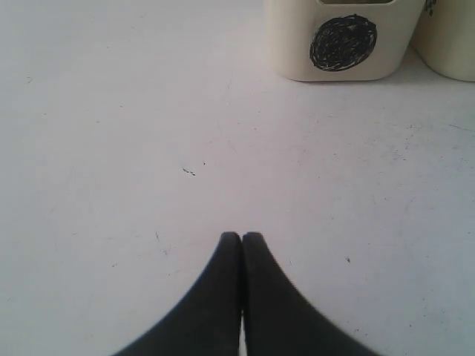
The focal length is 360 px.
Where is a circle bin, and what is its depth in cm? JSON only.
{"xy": [341, 41], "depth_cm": 38.4}
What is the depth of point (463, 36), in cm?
38.7
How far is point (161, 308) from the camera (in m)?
0.234
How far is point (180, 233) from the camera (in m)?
0.273
